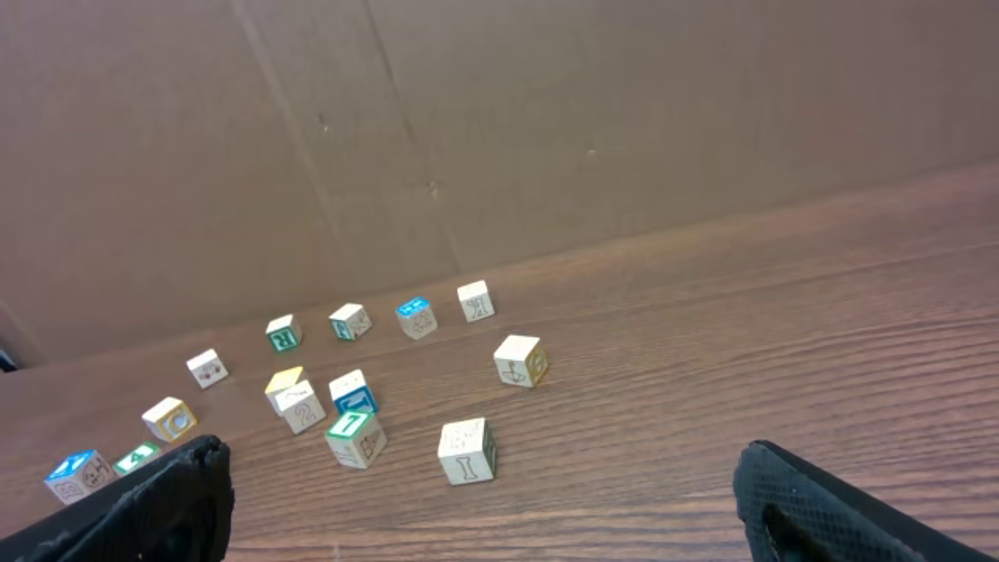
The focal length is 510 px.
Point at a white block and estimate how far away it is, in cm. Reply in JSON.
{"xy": [465, 450], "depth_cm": 32.6}
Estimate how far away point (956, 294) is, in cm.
36.7
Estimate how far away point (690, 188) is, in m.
0.58
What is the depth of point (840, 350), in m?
0.35
